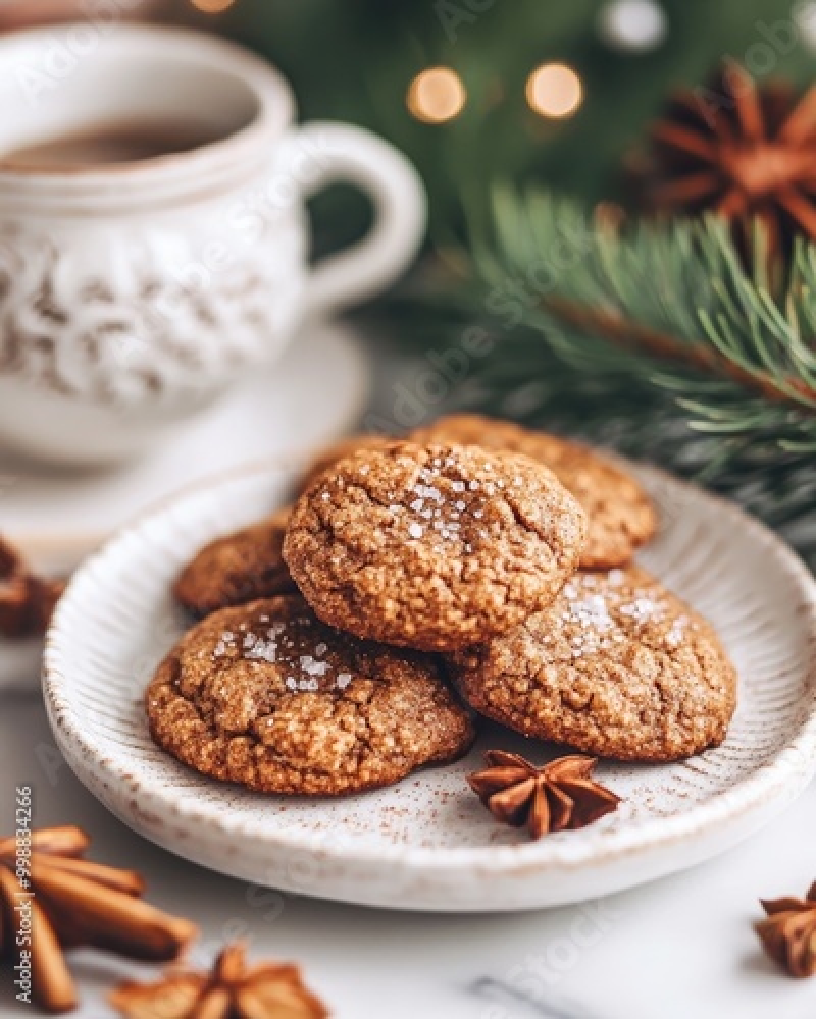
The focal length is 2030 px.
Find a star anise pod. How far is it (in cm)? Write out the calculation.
Pixel: (541, 791)
Edge pixels: (468, 781), (619, 801)
Apparent size = √((619 - 468)² + (801 - 781)²) = 152 px
True size ≈ 2.9 cm
Depth = focal length · true size / apparent size = 2030 · 2.9 / 152 = 38.7 cm
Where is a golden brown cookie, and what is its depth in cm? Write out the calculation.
Pixel: (300, 706)
Edge pixels: (149, 685), (472, 726)
Apparent size = √((472 - 149)² + (726 - 685)²) = 326 px
True size ≈ 6.5 cm
Depth = focal length · true size / apparent size = 2030 · 6.5 / 326 = 40.5 cm
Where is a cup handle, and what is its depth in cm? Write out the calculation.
Pixel: (388, 200)
Edge pixels: (345, 125), (372, 296)
Apparent size = √((372 - 345)² + (296 - 125)²) = 173 px
True size ≈ 4.8 cm
Depth = focal length · true size / apparent size = 2030 · 4.8 / 173 = 56.3 cm
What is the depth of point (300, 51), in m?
0.589
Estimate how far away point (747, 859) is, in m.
0.405
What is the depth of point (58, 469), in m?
0.536
